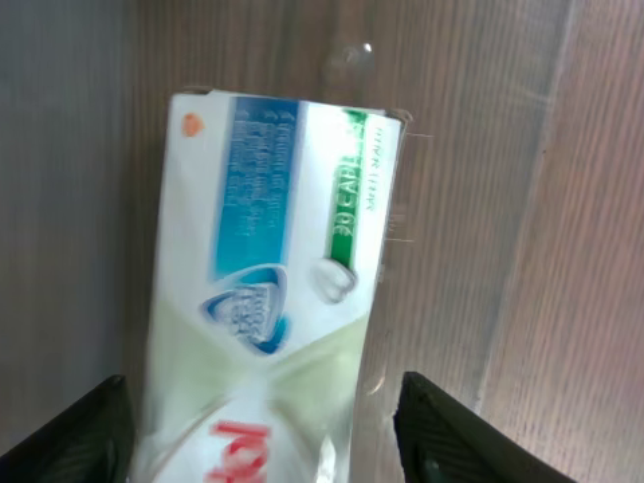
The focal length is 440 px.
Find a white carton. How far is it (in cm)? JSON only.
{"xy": [277, 176], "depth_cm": 8.6}
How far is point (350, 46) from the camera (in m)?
0.114
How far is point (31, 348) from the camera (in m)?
0.138
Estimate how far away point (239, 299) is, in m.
0.092
